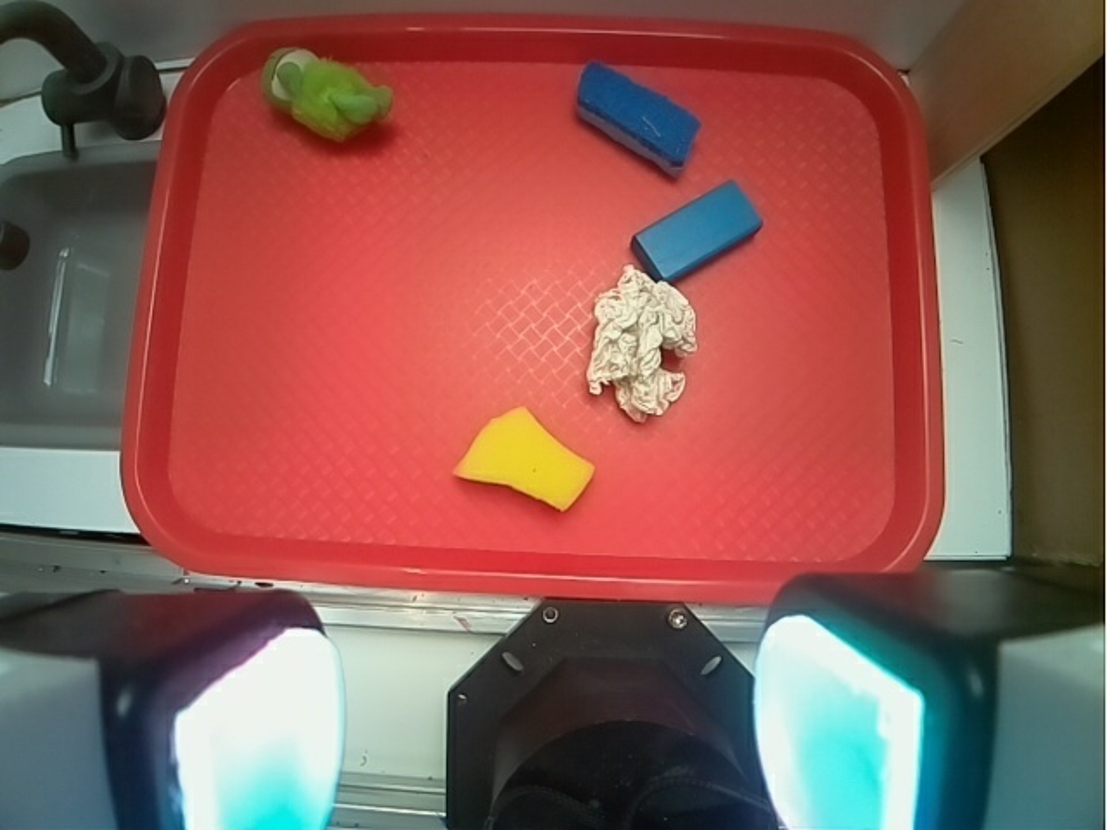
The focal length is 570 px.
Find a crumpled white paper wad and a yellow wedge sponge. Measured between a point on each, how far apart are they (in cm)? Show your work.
Crumpled white paper wad: pixel (640, 339), depth ~ 26.4 cm
Yellow wedge sponge: pixel (523, 457), depth ~ 27.0 cm
Offset across the image ~ 7.7 cm
Depth offset = 27.0 - 26.4 = 0.6 cm
Straight-line distance = sqrt(offset across the image**2 + depth offset**2) = sqrt(7.7**2 + 0.6**2) = 7.7 cm
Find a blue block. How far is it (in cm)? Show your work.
Pixel: (696, 230)
Opposite edges: (644, 265), (752, 200)
Apparent size = sqrt((752 - 644)**2 + (265 - 200)**2) = 126 px
Real size ~ 6.7 cm
Distance = focal length * real size / apparent size = 570 * 6.7 / 126 = 30.3 cm
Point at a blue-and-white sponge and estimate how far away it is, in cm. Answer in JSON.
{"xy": [639, 116], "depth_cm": 29.3}
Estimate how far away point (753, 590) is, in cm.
27.2
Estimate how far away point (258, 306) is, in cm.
30.1
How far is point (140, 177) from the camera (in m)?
0.314
